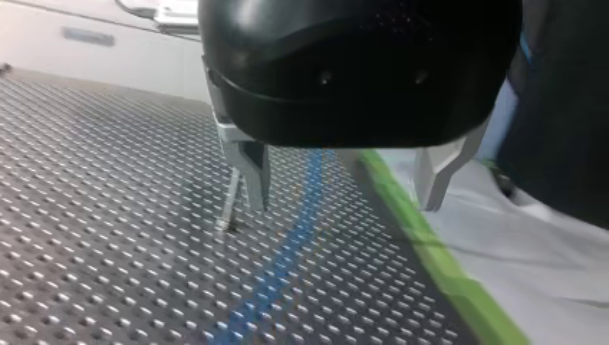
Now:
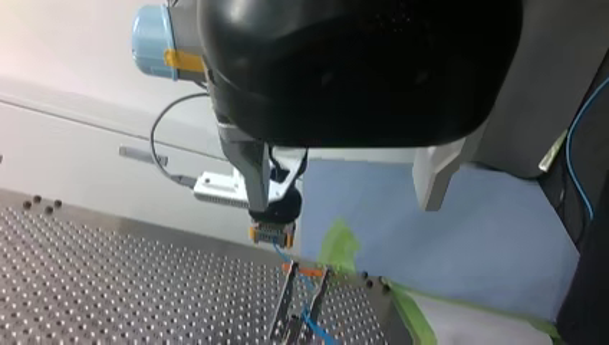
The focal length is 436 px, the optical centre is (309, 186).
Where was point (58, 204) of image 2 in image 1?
[7, 67]
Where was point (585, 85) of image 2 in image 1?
out of view
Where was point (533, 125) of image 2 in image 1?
out of view
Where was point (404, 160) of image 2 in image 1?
hidden
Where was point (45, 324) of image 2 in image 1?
[20, 148]
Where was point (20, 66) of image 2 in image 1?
out of view
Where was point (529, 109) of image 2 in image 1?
out of view
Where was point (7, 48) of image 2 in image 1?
out of view
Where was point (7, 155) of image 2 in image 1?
out of view
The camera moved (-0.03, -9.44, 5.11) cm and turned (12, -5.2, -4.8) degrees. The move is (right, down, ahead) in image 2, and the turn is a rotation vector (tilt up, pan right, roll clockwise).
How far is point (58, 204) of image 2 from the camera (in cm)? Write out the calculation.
Same point in image 1: (7, 67)
Lens distortion: small
With the camera's turn undone = (7, 67) rotated by (-12, 5.2, 4.8) degrees = (78, 144)
Disparity in y = 144 - 204 = -60 px
Pixels from centre = 144 - 186 = -42 px
Depth = (focal length * move down - pixels from centre * move ahead) / disparity = (436 * (-9.44) - (-42) * 5.11) / (-60) = (-4115.84 - (-214.62)) / (-60) = -3901.22 / (-60) = 65.0 cm
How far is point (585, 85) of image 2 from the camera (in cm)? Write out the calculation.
Same point in image 1: out of view, so can't triangulate
Depth ~ 112.4 cm
